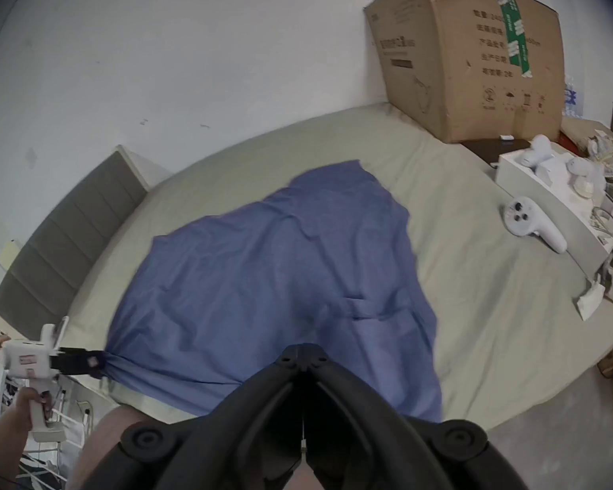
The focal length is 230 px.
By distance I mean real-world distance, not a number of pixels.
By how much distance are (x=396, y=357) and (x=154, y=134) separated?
1462 mm

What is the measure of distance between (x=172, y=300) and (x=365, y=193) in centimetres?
43.3

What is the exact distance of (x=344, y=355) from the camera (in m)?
0.230

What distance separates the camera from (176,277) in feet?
1.395

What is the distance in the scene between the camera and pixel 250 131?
1057mm

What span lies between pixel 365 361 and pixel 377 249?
170 mm

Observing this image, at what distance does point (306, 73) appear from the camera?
854mm

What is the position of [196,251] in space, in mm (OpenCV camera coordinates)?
(-247, 12, 468)

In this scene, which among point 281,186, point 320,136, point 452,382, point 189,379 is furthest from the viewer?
point 320,136

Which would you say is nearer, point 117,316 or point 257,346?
point 257,346

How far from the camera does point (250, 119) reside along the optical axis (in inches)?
39.76

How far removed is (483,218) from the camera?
30.7cm

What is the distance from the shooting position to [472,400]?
0.153 meters

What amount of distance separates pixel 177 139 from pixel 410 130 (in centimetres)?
115.8

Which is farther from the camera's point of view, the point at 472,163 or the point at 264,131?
the point at 264,131

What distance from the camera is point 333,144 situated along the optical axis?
664 millimetres

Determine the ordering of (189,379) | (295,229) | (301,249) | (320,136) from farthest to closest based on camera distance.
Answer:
(320,136) → (295,229) → (301,249) → (189,379)

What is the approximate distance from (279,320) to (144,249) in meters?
0.575

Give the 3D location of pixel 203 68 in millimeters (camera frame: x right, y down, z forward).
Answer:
(-487, -859, 793)

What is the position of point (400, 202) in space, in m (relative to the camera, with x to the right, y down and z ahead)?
(0.174, -0.080, 0.389)

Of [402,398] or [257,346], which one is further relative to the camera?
[257,346]

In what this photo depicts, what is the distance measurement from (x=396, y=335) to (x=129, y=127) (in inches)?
61.84

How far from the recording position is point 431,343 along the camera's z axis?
215 mm
